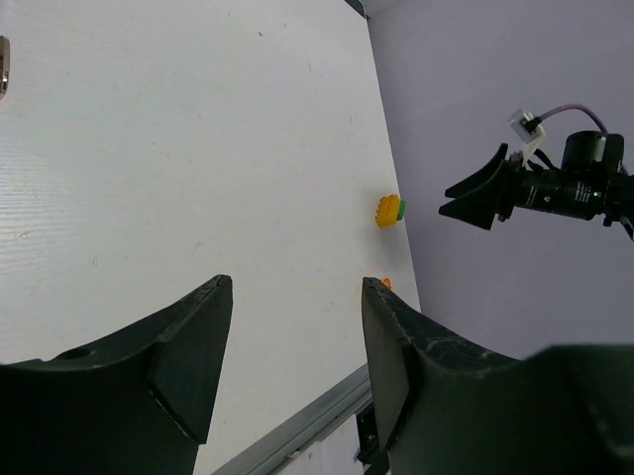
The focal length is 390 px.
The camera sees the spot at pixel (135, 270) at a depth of 321 mm.
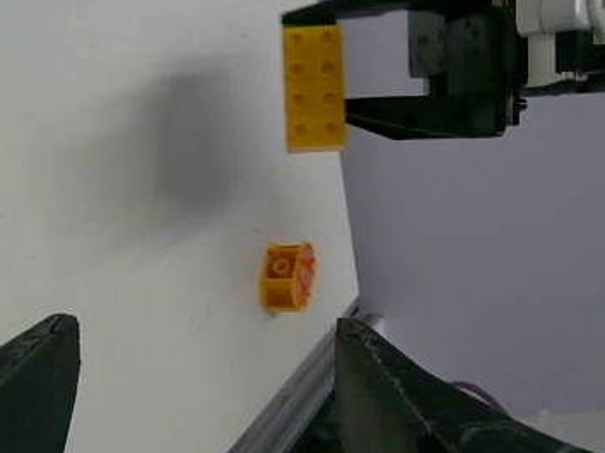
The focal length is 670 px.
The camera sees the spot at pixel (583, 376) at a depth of 798 mm.
